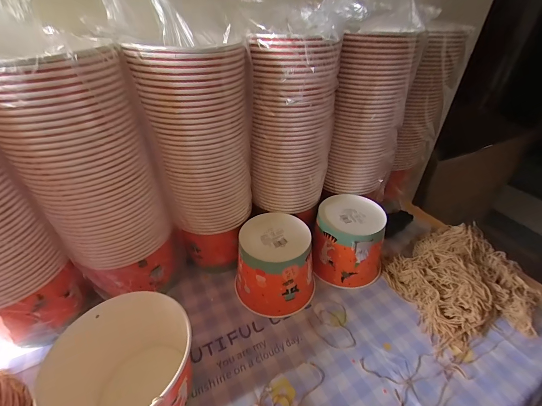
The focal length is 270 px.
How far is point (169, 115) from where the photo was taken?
0.356 metres

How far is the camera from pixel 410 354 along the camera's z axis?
0.451 metres

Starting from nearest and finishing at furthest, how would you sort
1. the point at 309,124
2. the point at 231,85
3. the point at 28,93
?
the point at 28,93 < the point at 231,85 < the point at 309,124

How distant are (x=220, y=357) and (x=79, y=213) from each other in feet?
1.015

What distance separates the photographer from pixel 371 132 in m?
0.505

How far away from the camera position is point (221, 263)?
564 mm

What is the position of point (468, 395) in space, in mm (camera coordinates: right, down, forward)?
(300, 293, 405)

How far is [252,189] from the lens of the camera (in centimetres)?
52.7

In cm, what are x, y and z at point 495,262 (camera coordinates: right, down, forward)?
(47.4, 12.6, 56.3)

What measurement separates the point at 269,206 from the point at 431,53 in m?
0.428

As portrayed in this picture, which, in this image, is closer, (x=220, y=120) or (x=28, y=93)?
(x=28, y=93)

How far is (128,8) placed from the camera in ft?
1.112

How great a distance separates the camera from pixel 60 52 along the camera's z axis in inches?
10.47

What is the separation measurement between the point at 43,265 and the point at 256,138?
379mm

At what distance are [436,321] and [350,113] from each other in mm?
403

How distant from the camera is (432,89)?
0.548 m

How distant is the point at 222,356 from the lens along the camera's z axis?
445 mm

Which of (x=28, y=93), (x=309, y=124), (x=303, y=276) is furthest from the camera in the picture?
(x=303, y=276)

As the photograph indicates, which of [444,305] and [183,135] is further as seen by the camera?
[444,305]

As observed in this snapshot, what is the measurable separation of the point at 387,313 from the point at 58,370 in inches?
20.64

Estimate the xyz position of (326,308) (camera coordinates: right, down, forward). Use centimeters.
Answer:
(10.9, 20.6, 51.9)

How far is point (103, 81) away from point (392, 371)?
1.885ft

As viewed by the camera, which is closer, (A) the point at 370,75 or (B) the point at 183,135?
(B) the point at 183,135
